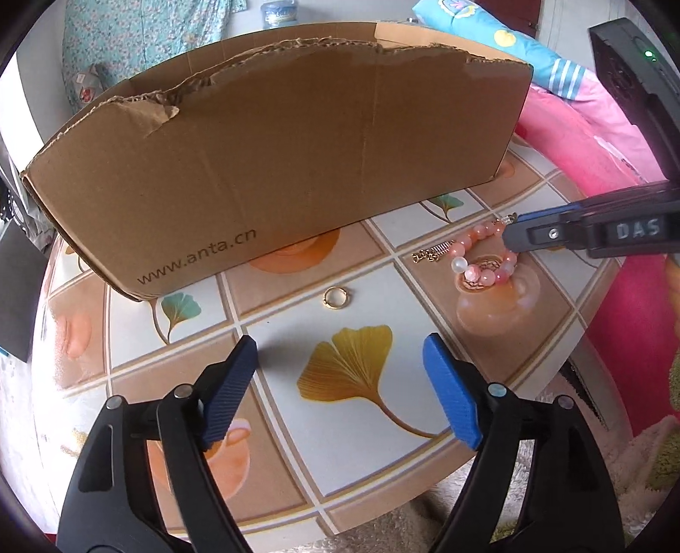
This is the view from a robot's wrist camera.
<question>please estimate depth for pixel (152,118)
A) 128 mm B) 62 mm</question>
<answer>B) 62 mm</answer>
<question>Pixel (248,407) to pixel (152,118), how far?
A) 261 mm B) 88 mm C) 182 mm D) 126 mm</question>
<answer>D) 126 mm</answer>
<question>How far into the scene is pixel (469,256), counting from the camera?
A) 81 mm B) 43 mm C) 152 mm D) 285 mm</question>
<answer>C) 152 mm</answer>
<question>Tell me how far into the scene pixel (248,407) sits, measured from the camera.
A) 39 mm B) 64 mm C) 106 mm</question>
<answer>C) 106 mm</answer>
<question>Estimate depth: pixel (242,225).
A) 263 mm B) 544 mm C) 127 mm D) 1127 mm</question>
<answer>C) 127 mm</answer>
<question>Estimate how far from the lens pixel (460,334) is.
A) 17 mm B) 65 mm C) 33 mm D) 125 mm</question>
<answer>D) 125 mm</answer>
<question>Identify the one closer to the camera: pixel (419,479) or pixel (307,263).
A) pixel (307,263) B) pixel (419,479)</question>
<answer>B) pixel (419,479)</answer>
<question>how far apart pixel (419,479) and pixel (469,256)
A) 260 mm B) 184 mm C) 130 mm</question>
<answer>C) 130 mm</answer>
